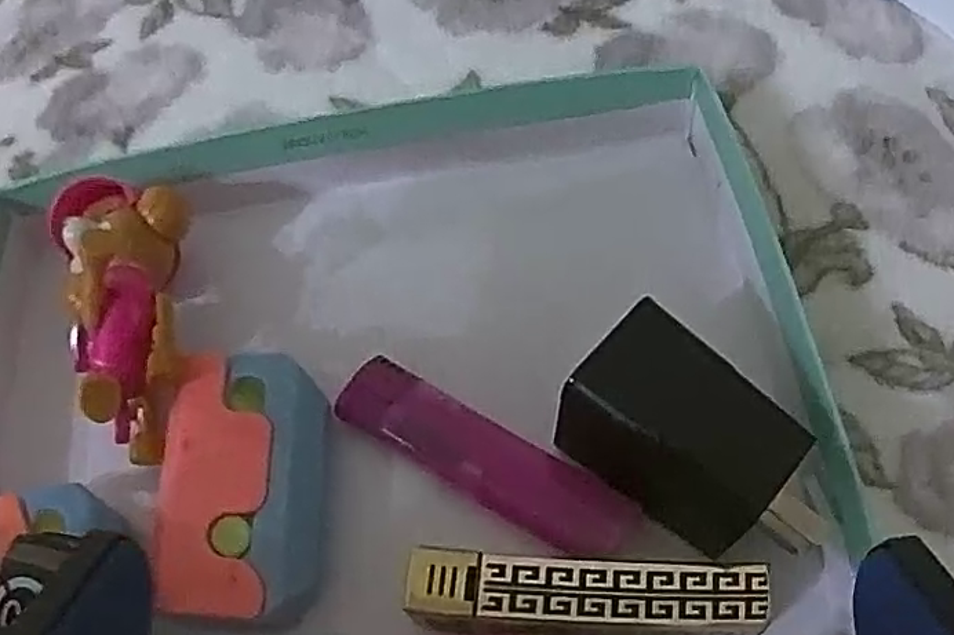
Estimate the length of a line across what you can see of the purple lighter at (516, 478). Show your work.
Actual size ≈ 8.0 cm
Endpoints: (348, 384), (624, 539)
Size in pixels = sqrt((624 - 348)^2 + (539 - 384)^2) = 317 px
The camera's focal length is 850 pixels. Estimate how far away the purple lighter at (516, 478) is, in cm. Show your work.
Depth = focal length * actual size / size in pixels = 850 * 8.0 / 317 = 21.5 cm
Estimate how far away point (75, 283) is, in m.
0.215
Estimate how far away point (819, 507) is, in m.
0.195
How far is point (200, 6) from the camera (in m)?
0.329
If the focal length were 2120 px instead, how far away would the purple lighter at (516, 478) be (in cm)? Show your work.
Depth = focal length * actual size / size in pixels = 2120 * 8.0 / 317 = 53.5 cm
